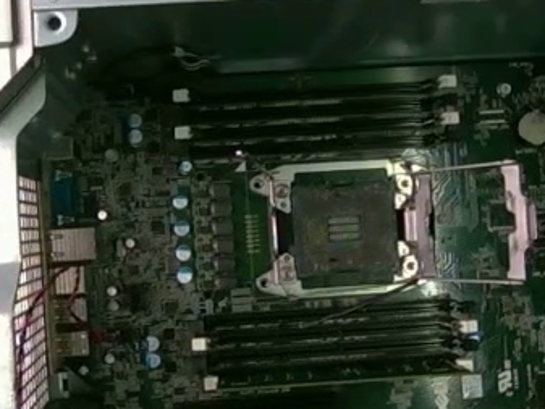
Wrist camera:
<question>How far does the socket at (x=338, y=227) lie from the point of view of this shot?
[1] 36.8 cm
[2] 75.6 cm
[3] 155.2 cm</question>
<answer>[1] 36.8 cm</answer>
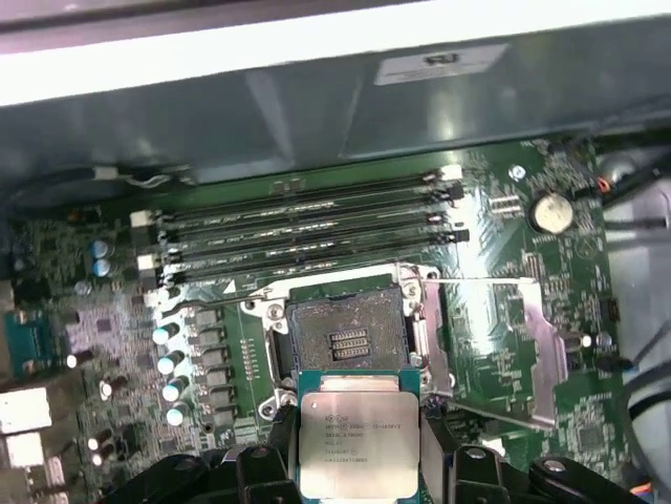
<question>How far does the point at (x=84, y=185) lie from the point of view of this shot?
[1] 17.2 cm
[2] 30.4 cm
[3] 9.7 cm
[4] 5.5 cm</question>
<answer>[1] 17.2 cm</answer>
